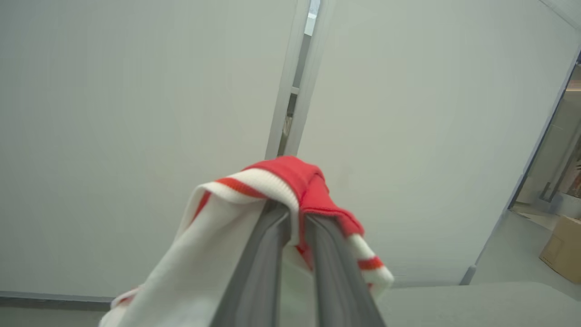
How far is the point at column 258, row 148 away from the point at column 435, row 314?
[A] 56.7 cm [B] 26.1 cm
A
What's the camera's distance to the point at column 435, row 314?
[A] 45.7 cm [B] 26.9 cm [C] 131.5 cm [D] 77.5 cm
A
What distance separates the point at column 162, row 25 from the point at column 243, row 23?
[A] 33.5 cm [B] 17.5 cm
B
